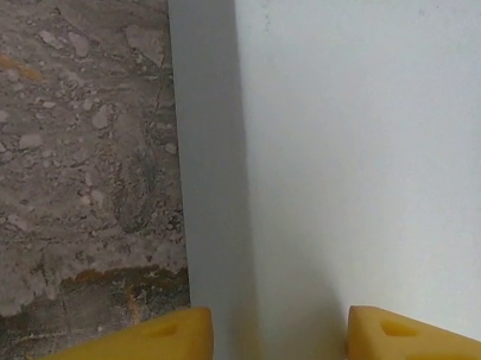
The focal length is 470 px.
fingertip line-up move for the paper box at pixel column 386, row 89	Right: 2.3 cm / up: 4.2 cm.
the paper box offset from the gripper tips along pointing direction	2.8 cm.
